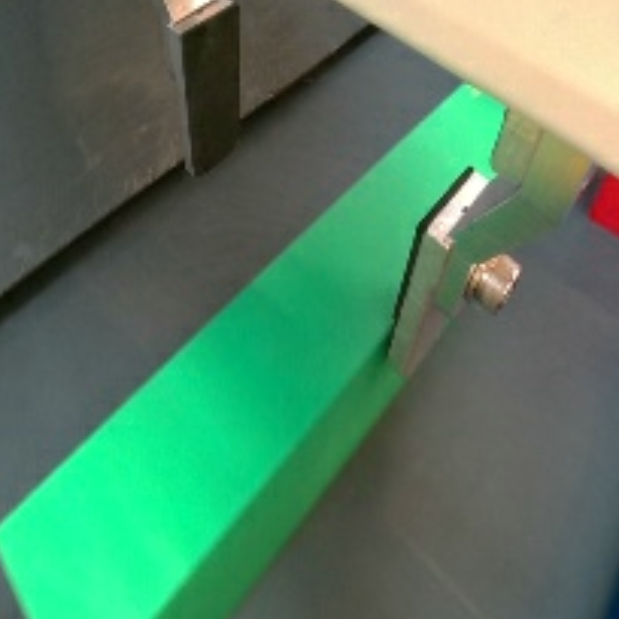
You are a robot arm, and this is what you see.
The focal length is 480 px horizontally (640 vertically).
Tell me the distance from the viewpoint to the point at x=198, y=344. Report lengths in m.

0.14 metres.

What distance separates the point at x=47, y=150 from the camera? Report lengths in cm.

18 centimetres.

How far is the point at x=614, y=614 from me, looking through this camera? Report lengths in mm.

124 millimetres.

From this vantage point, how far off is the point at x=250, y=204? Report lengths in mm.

215 millimetres.

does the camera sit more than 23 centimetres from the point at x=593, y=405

No.

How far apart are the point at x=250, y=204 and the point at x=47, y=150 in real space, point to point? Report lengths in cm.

8 centimetres.

